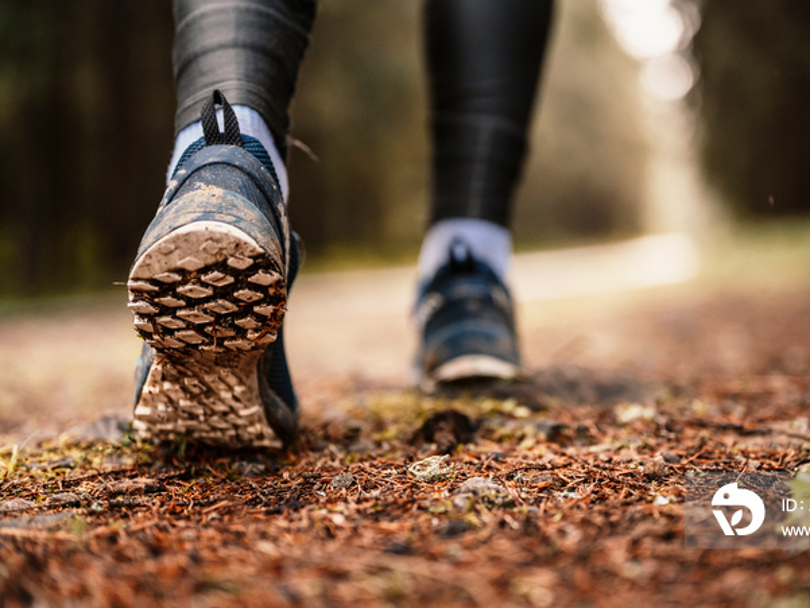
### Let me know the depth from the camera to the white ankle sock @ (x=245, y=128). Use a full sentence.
In camera coordinates, the white ankle sock @ (x=245, y=128) has a depth of 53.2cm.

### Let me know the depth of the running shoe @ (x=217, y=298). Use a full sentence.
In camera coordinates, the running shoe @ (x=217, y=298) has a depth of 46.2cm.

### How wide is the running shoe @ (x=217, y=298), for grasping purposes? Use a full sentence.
The real-world width of the running shoe @ (x=217, y=298) is close to 8.5cm.

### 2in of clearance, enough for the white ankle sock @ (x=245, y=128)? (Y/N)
N

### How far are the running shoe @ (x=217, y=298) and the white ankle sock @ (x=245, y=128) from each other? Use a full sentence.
The segment joining the running shoe @ (x=217, y=298) and the white ankle sock @ (x=245, y=128) has a length of 12.5cm.

